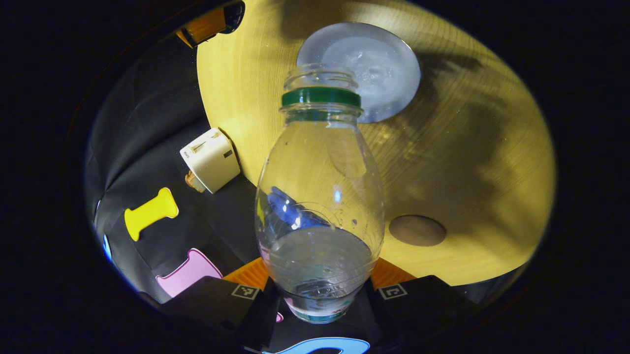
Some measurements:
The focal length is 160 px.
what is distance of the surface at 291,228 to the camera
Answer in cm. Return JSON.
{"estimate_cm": 7.0}
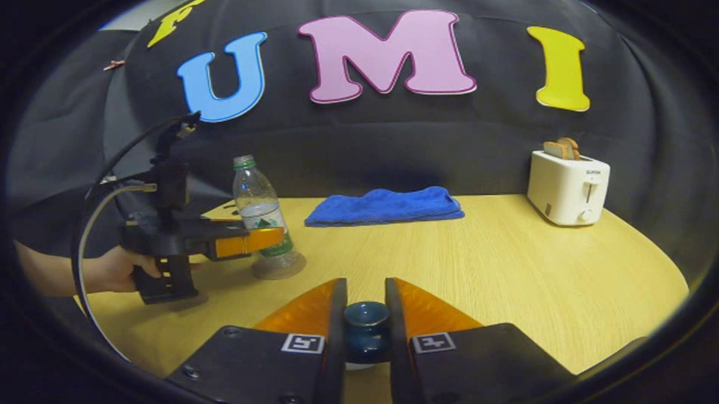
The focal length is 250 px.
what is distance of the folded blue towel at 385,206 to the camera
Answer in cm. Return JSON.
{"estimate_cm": 56.1}
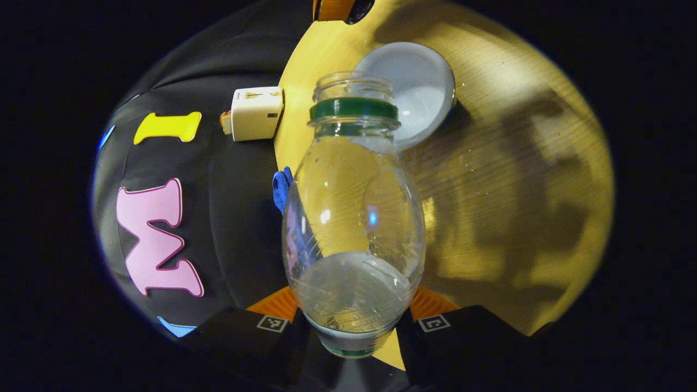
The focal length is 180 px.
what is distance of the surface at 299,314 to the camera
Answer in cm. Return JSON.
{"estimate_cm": 7.5}
